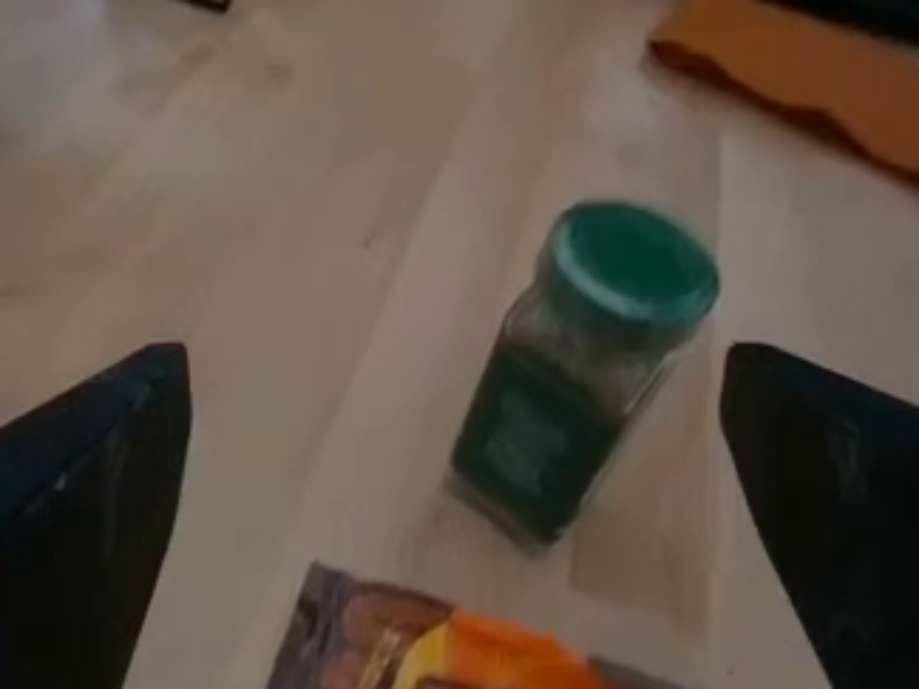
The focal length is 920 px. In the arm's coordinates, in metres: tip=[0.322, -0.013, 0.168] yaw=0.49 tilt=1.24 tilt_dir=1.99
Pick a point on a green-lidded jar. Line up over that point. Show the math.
Green-lidded jar: at (614, 307)
Going straight down, the gripper lands: below the image
Gap right in the image ~ 0.059 m
Gap up in the image ~ 0.087 m
Image right, in the arm's axes = (cos(yaw), sin(yaw)) = (cos(0.49), sin(0.49)) = (0.882, 0.471)
Image up, in the arm's axes = (-sin(yaw), cos(yaw)) = (-0.471, 0.882)
Move = gap right * image right + gap up * image up = 0.059 * (0.882, 0.471) + 0.087 * (-0.471, 0.882) = (0.011, 0.105) m
Target = tip + move = (0.322, -0.013) + (0.011, 0.105) = (0.333, 0.092) m
Distance to move = sqrt(0.011**2 + 0.105**2) = 0.106 m
Already lined up (within 0.02 m)? 0.106 >= 0.02, so no
